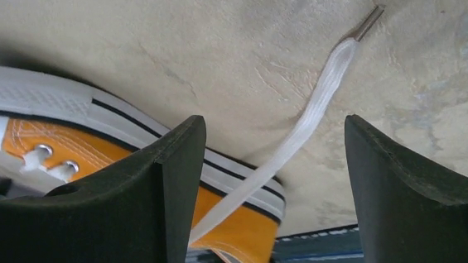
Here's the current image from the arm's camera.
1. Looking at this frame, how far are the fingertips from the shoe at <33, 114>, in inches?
approximately 5.7 inches
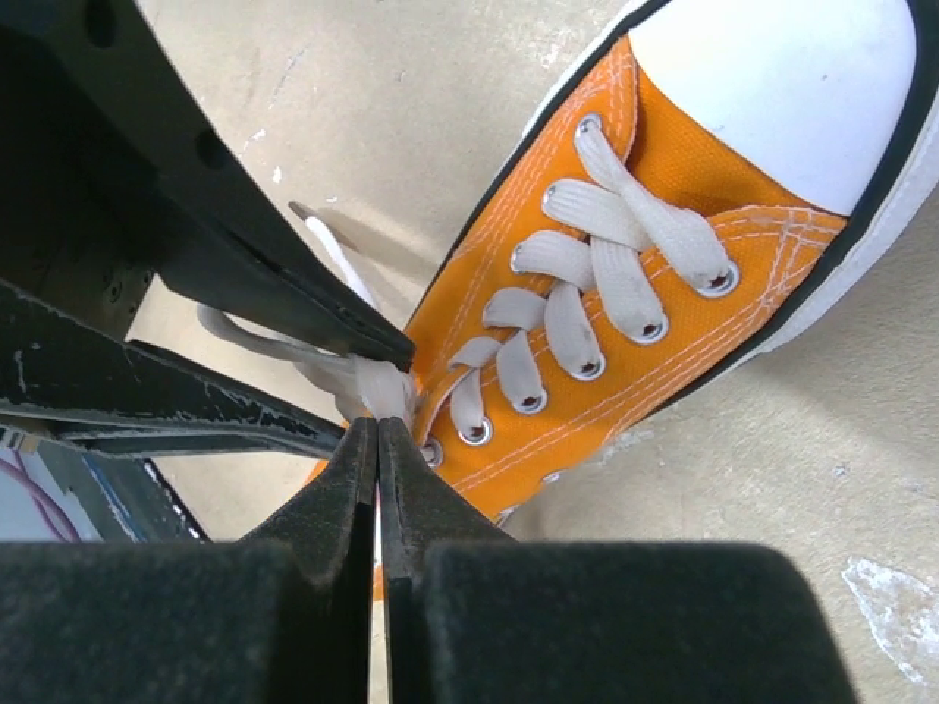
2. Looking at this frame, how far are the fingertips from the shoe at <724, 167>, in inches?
approximately 3.6 inches
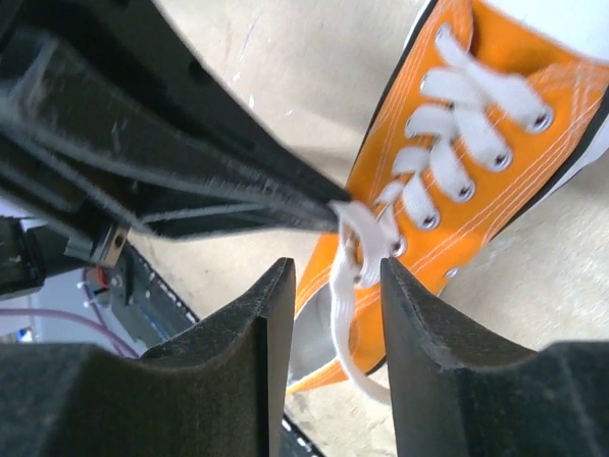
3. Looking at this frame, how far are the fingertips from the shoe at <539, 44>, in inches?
approximately 3.7 inches
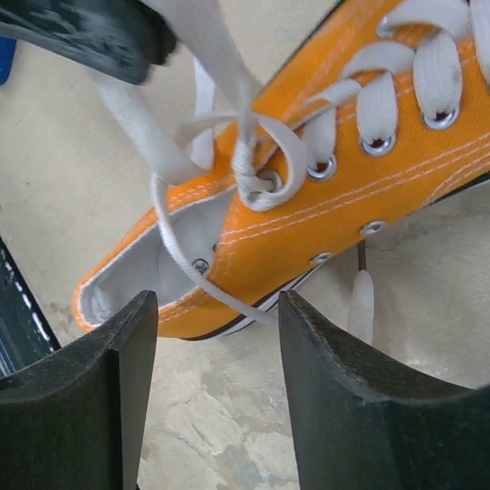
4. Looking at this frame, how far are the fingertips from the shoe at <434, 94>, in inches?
approximately 3.4 inches
